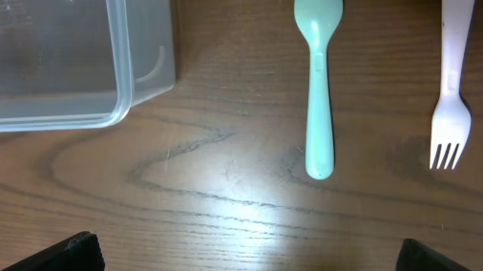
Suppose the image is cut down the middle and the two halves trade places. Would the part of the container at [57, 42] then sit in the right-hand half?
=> Yes.
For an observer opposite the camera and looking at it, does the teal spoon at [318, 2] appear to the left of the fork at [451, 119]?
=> No.
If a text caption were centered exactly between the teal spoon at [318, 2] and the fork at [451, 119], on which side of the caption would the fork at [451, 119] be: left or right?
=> Right.
